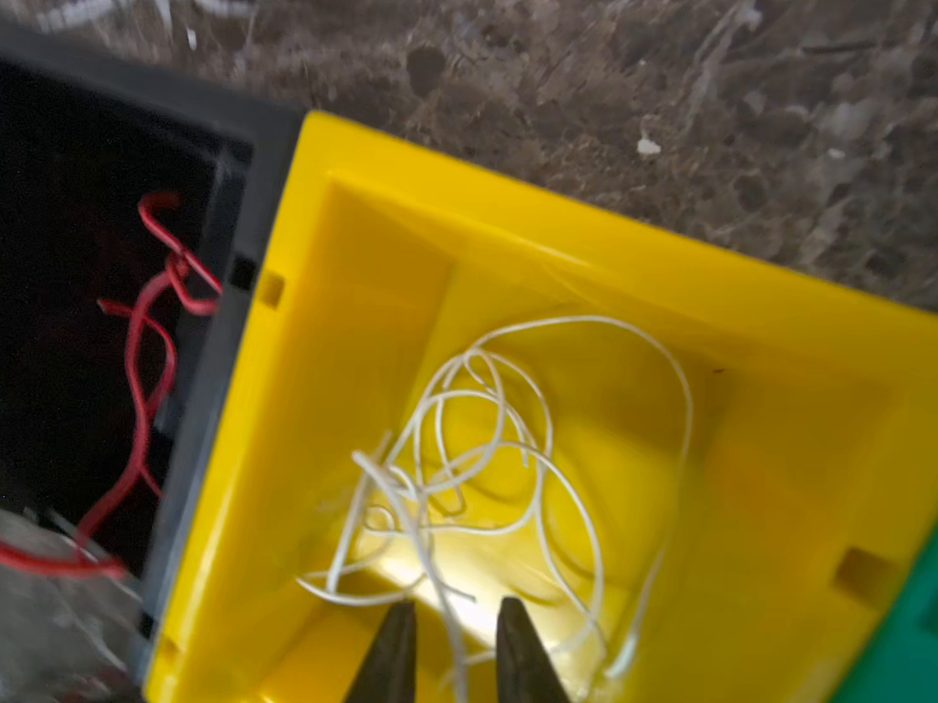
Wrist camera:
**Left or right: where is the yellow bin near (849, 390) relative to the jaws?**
right

